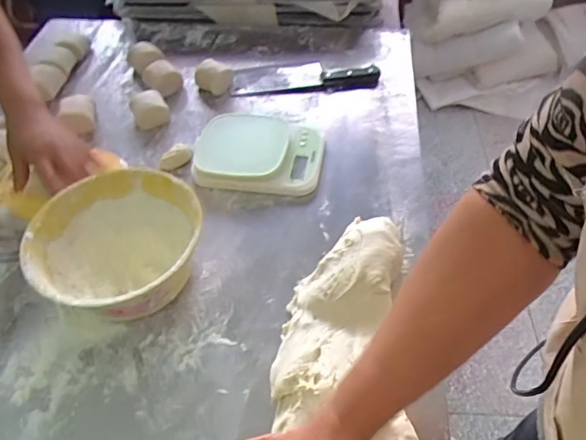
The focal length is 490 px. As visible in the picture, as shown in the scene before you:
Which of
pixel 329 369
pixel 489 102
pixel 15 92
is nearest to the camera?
pixel 329 369

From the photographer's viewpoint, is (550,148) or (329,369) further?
(329,369)

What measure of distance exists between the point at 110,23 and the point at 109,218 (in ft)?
2.046

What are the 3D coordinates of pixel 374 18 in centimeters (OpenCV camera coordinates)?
(18.0, -44.2, 105.8)

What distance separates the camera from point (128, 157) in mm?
805

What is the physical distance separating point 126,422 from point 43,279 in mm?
186

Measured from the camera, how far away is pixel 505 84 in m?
1.989

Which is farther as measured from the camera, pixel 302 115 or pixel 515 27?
pixel 515 27

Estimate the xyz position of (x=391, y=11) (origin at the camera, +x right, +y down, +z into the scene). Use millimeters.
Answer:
(248, -521, 1210)

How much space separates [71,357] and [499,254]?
0.501 meters

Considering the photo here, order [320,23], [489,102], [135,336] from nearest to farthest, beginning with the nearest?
[135,336] < [320,23] < [489,102]

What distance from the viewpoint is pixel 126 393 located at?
1.834 feet

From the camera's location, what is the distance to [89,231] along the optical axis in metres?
0.638

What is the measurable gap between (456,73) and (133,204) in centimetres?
177.6

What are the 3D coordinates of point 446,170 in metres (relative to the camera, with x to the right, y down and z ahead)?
(0.575, -0.185, 1.801)

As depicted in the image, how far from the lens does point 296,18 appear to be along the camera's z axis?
1.057 meters

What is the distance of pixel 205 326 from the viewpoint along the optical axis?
1.987 feet

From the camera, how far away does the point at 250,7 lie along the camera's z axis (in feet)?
3.514

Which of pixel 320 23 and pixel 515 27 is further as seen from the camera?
pixel 515 27

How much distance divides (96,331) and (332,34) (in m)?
0.757

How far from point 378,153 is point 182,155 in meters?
0.317

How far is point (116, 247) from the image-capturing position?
0.643 meters

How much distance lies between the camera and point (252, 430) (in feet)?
1.725
